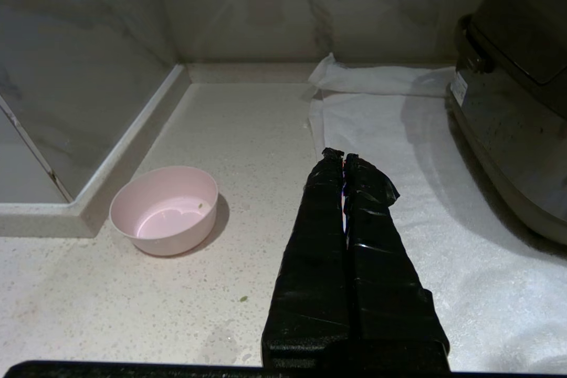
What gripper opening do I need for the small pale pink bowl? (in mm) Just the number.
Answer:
115
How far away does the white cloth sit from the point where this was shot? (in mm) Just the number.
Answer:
330
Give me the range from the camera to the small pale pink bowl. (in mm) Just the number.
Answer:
425
